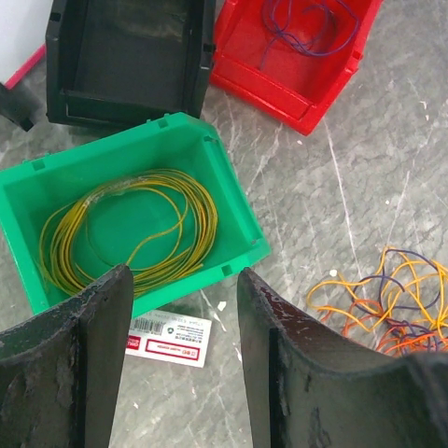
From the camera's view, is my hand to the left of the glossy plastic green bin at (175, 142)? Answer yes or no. No
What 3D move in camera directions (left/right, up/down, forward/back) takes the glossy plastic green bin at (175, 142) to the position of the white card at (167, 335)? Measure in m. 0.007 m to the left / 0.152 m down / 0.002 m forward
